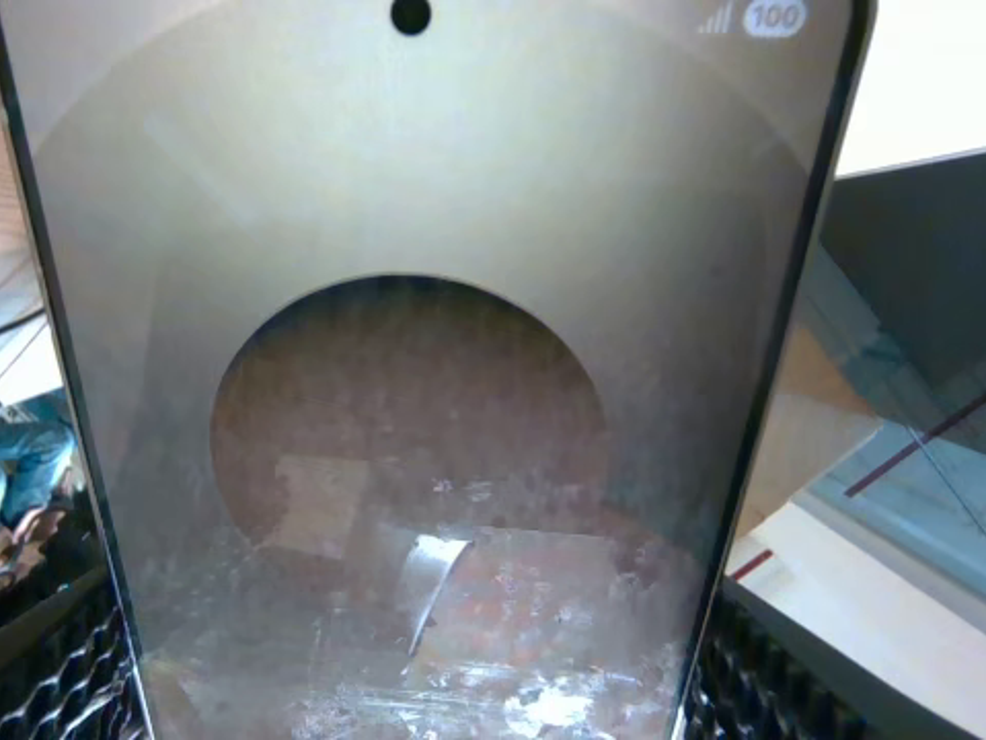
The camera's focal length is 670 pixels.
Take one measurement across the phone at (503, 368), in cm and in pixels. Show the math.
Physical size ≈ 8.2 cm
Edges: (64, 368), (773, 368)
Apparent size = 773 − 64 = 709 px
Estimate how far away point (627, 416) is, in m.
0.078
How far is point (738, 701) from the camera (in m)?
0.084
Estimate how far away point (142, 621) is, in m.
0.093
